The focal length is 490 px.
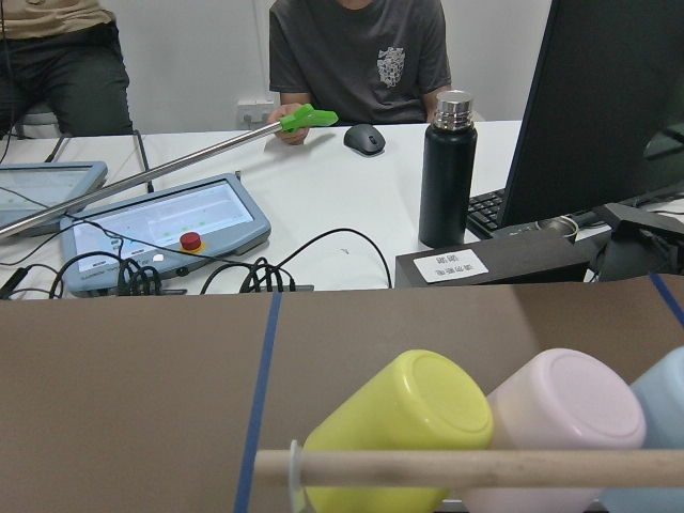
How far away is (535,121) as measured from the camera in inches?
18.65

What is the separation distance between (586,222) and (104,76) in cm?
127.3

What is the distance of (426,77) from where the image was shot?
1.30 metres

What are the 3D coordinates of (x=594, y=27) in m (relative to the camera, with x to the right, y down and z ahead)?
(0.220, -0.198, 0.428)

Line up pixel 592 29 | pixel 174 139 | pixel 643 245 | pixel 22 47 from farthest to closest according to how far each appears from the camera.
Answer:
pixel 22 47, pixel 174 139, pixel 643 245, pixel 592 29

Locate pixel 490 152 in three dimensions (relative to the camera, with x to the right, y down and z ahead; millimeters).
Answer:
(301, -209, 1006)

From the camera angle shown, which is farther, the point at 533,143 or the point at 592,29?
the point at 533,143

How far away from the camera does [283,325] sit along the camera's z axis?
0.49 metres

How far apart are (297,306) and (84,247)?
0.42m

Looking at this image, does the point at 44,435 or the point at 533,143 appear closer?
the point at 44,435

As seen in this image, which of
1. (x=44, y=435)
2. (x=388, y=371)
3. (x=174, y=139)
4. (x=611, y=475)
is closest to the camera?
(x=611, y=475)

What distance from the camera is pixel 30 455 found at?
0.39 meters

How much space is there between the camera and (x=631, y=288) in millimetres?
511

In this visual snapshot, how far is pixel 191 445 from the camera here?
1.278 ft

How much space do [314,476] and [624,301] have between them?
16.89 inches

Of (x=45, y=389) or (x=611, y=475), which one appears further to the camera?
(x=45, y=389)

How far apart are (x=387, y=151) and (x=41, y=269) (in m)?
0.66

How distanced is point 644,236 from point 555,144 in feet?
0.90

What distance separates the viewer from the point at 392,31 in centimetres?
123.9

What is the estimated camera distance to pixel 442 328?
1.569 ft

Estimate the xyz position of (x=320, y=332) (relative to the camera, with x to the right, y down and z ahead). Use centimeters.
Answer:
(-2.2, 7.6, 48.1)

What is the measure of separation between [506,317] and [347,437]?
0.29 metres

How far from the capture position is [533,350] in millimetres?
453
